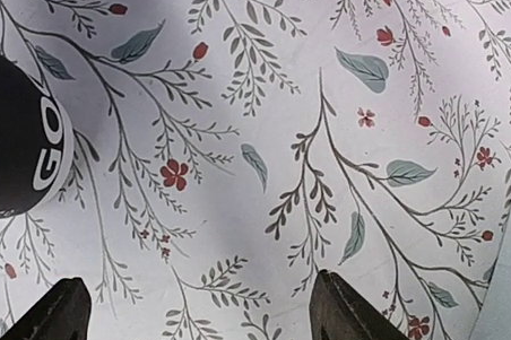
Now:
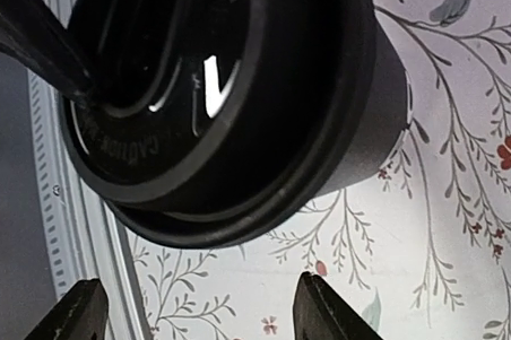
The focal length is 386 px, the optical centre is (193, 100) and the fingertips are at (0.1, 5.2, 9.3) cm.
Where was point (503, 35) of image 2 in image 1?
[174, 77]
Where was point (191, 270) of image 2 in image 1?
out of view
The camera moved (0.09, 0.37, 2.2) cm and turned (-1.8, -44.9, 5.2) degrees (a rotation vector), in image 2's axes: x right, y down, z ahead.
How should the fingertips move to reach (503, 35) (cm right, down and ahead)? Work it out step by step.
Same point in image 1: (174, 77)
Lens distortion: too large to triangulate
Estimated depth ≈ 12.0 cm
Right of the camera ≈ 12.6 cm
Down from the camera ≈ -2.6 cm
Offset = (right, down, depth) − fingertips = (12.6, -2.6, 12.0) − (0.1, 5.2, 9.3) = (12.5, -7.8, 2.7) cm
If I closed now, would that point be between the fingertips? no
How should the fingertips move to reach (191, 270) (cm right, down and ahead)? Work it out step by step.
Same point in image 1: out of view, so can't triangulate
Estimated depth ≈ 21.9 cm
Right of the camera ≈ -0.1 cm
Down from the camera ≈ 10.3 cm
Offset = (right, down, depth) − fingertips = (-0.1, 10.3, 21.9) − (0.1, 5.2, 9.3) = (-0.2, 5.1, 12.6) cm
If I closed now, would that point be between the fingertips? no
